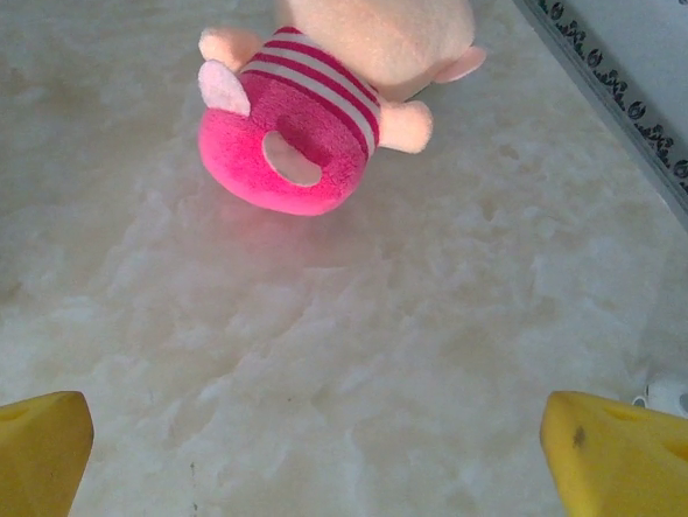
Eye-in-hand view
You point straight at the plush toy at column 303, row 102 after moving 0.005 meters left and 0.038 meters up.
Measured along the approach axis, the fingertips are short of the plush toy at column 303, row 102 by 0.153 meters.
